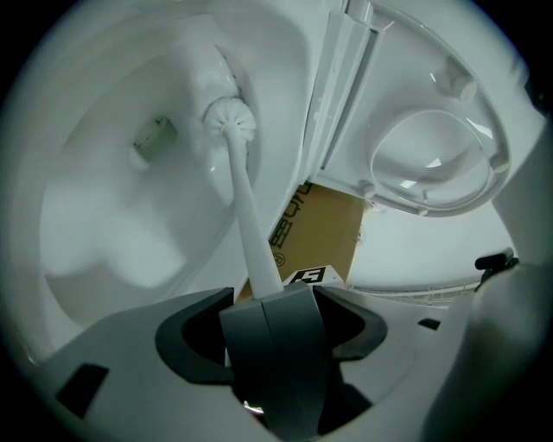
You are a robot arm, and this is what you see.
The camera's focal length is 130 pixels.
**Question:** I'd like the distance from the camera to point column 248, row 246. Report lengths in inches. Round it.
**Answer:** 4 in

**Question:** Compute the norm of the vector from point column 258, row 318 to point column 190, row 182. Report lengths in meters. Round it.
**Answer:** 0.29 m

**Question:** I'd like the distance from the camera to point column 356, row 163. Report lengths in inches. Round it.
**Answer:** 10 in

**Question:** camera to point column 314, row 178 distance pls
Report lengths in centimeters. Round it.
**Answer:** 35 cm

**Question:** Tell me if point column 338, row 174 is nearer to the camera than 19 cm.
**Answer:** No

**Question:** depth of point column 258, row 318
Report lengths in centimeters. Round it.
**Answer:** 7 cm

